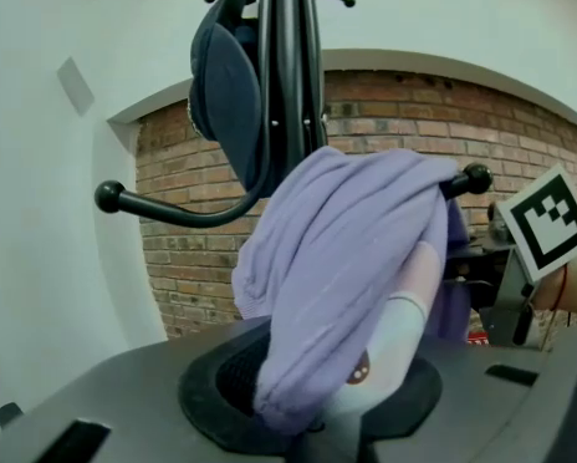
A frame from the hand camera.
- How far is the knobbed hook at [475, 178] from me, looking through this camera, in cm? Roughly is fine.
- 9cm
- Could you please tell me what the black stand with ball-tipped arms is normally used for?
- It is normally used for hanging up clothes, hats and bags.
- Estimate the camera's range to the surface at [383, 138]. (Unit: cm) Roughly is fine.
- 48cm
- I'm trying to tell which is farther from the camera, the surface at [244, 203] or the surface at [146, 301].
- The surface at [146, 301]
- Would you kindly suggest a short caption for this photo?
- Lavender garment hanging on a black rack
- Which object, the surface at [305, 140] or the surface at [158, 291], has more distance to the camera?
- The surface at [158, 291]
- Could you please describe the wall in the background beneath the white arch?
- It is a wall of reddish-brown bricks.
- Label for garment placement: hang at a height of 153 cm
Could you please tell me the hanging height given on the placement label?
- 153 cm
